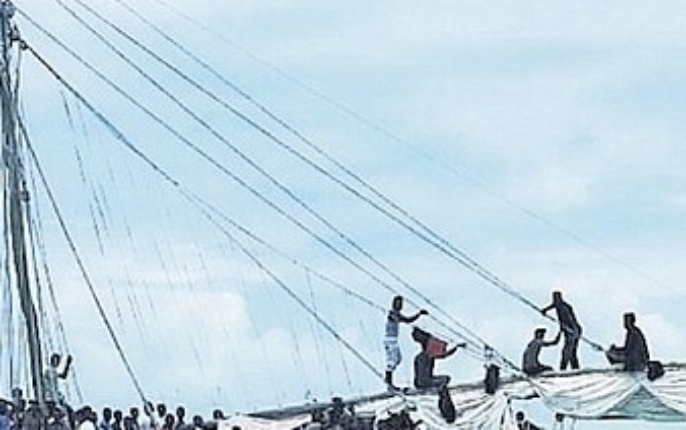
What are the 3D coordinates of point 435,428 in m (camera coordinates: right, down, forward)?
(1.64, 3.81, 34.22)

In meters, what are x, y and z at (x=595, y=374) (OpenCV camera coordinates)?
(4.27, 2.70, 32.67)

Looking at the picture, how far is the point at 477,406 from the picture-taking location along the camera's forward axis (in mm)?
34688

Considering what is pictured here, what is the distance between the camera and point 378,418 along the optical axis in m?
35.3

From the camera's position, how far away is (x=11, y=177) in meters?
35.5

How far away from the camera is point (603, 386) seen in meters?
32.5

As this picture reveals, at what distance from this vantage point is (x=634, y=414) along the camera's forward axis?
32404mm

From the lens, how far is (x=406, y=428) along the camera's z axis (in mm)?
35447

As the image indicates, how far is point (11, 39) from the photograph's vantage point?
3616 cm

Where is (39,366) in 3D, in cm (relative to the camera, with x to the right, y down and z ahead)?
(-558, 278, 3515)

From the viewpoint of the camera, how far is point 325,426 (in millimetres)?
34987

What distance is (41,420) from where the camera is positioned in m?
33.7
